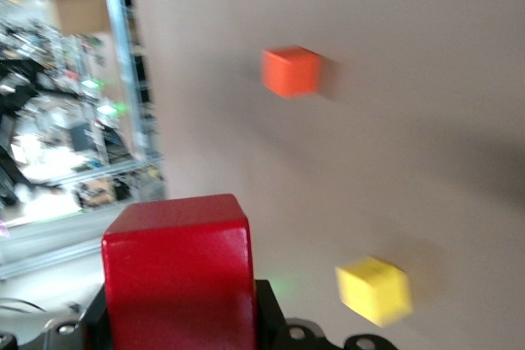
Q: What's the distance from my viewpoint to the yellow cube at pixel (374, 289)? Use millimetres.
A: The yellow cube at pixel (374, 289) sits about 400 millimetres away.
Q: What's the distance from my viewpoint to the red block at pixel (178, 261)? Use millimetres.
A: The red block at pixel (178, 261) sits about 131 millimetres away.
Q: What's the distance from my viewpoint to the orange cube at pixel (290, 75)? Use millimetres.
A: The orange cube at pixel (290, 75) sits about 459 millimetres away.
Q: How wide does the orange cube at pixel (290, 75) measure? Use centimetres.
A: Best guess: 7.3 centimetres.
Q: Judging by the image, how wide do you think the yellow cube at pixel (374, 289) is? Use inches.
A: I'd put it at 2.9 inches.
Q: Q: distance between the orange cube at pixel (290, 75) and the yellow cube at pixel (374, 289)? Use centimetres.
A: Just about 26.1 centimetres.
